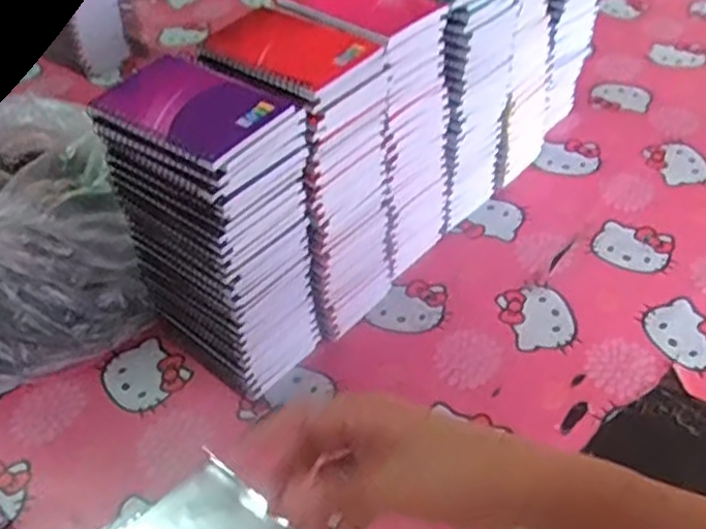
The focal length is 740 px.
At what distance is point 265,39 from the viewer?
0.611m

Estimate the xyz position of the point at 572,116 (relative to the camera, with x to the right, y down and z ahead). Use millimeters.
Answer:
(286, -194, 963)

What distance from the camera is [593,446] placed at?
637 mm

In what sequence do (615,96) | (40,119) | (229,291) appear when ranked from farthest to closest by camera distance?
(615,96), (40,119), (229,291)

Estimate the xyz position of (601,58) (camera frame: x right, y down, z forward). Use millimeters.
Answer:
(358, -298, 1064)

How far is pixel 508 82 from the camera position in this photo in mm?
765

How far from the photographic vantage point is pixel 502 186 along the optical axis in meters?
0.861

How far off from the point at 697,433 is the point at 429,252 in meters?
0.311

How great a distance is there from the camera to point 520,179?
882 mm

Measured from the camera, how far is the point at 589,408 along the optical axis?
2.133ft

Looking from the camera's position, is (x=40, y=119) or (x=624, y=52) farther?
(x=624, y=52)

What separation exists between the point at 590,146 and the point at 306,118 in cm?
52.3

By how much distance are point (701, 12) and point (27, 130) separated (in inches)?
40.46

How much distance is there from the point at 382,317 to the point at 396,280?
0.046 metres

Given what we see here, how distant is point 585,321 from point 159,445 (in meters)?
0.416

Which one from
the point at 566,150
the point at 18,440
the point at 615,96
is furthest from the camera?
the point at 615,96

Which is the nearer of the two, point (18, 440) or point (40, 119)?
point (18, 440)

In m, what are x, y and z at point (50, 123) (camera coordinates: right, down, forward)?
(-0.311, -0.145, 0.757)

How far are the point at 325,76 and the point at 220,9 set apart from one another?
2.681 ft

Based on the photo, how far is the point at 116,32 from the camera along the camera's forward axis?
3.702 ft

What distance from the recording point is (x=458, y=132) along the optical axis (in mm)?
729

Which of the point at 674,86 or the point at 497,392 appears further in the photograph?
the point at 674,86

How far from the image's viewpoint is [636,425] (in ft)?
2.109
